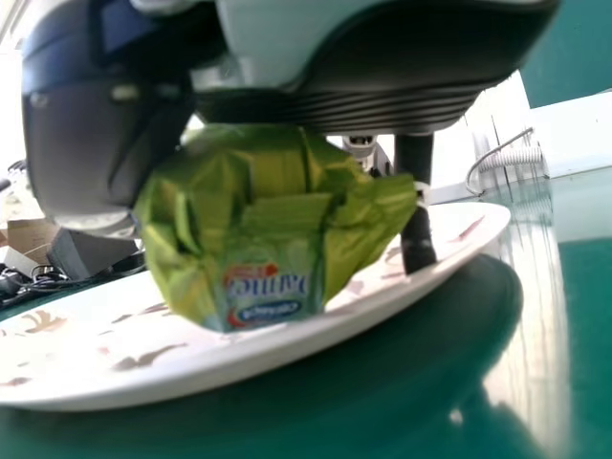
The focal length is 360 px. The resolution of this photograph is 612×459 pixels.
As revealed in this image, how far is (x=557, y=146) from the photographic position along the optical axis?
40.7 centimetres

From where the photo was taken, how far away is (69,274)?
56.3cm

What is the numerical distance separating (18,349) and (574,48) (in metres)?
0.70

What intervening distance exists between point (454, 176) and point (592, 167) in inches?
7.25

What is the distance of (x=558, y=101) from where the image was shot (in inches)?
18.12

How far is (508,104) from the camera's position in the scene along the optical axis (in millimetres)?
501

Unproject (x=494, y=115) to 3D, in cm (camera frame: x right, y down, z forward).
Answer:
(26.5, -18.0, 51.5)

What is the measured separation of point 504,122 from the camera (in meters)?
0.51

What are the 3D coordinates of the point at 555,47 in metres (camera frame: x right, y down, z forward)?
(0.350, -0.280, 0.444)

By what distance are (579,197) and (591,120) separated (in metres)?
0.23

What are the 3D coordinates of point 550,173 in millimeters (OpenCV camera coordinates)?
(285, -72, 405)

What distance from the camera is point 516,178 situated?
19.21 inches

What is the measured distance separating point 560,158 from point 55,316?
536mm

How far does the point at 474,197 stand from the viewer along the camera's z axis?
445 millimetres

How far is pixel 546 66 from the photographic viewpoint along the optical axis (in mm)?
459

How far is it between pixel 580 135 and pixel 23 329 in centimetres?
58.9

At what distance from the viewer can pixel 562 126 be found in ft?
1.37
